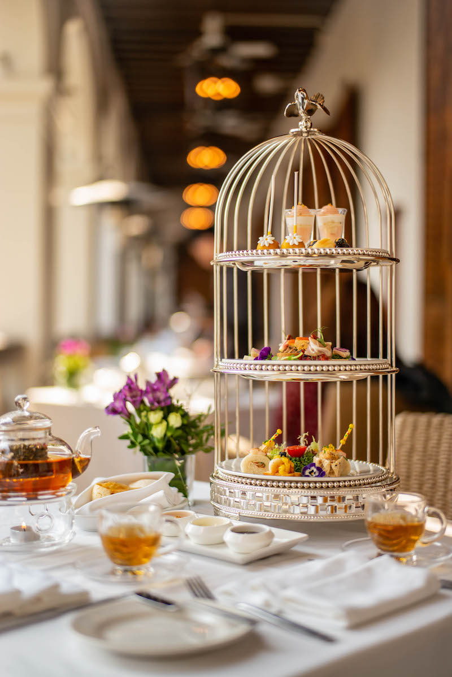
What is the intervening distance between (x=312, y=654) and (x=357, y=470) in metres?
0.75

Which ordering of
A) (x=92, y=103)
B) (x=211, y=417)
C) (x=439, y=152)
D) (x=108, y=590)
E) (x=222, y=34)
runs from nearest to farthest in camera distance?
(x=108, y=590) → (x=211, y=417) → (x=439, y=152) → (x=222, y=34) → (x=92, y=103)

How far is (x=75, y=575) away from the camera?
1199mm

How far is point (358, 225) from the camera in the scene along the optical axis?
6.36 m

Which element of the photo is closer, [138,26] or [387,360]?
[387,360]

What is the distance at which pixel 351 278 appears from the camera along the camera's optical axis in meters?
3.84

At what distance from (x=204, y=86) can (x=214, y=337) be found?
16.0ft

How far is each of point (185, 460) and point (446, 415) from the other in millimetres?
1011

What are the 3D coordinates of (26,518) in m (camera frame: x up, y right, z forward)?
(-0.34, -0.37, 1.37)

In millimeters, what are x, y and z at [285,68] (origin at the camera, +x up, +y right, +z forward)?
(3419, 754, 9312)

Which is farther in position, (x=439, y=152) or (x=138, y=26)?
(x=138, y=26)

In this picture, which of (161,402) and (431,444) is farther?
(431,444)

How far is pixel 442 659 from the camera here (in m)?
1.03

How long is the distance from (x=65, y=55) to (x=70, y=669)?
7280 millimetres

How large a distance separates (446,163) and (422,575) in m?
3.68

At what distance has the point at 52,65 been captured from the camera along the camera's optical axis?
5996mm

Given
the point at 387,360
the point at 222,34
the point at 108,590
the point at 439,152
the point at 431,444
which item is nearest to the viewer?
the point at 108,590

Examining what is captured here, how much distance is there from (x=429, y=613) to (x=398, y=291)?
455 centimetres

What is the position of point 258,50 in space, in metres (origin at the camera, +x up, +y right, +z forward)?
(2.45, 0.28, 6.27)

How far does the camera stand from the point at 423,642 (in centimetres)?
99

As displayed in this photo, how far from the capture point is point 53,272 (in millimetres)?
6461

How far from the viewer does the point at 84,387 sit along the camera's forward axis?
411 cm

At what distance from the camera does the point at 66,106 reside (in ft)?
23.5
